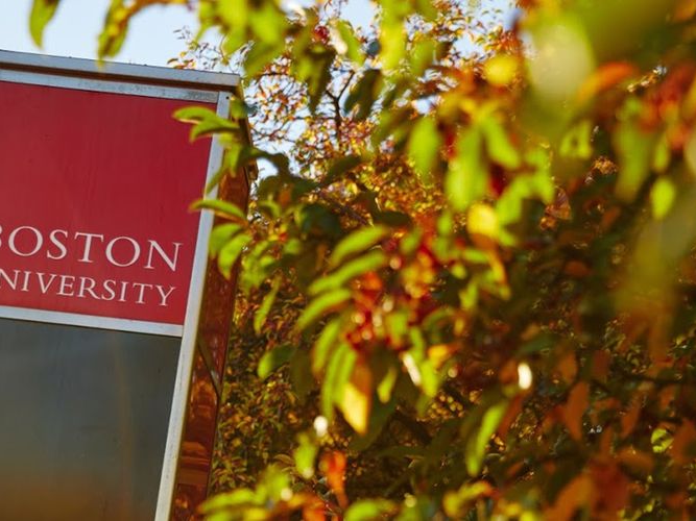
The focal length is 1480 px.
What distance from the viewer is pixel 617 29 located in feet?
2.85

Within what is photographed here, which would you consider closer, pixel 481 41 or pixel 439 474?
pixel 439 474

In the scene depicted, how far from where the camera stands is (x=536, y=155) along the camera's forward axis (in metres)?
1.67

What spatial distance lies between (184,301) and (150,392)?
0.34 metres

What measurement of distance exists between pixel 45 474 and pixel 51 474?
0.02m

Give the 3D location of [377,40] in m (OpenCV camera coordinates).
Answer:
(0.04, -0.29, 1.93)

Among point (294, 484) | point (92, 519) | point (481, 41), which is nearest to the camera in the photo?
point (92, 519)

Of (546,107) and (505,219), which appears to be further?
(505,219)

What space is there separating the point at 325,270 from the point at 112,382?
2.73 metres

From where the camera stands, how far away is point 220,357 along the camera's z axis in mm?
6428

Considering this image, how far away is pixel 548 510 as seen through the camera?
1767 millimetres

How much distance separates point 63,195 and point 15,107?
39cm

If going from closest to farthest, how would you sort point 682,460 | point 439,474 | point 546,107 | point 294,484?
point 546,107
point 682,460
point 439,474
point 294,484

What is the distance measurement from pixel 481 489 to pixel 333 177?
2.40ft

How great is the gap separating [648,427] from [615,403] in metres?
0.21

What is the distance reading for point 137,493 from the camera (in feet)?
16.6

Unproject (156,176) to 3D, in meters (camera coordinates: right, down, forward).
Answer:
(-0.69, -0.30, 5.29)

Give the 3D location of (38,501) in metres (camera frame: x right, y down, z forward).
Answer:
(-1.07, 0.83, 5.09)

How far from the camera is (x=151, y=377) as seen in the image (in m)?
5.13

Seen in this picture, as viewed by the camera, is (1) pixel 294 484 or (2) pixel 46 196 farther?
(1) pixel 294 484

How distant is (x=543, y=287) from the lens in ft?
8.54

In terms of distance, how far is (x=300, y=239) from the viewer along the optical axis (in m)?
2.36

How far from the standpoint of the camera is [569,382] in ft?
7.67
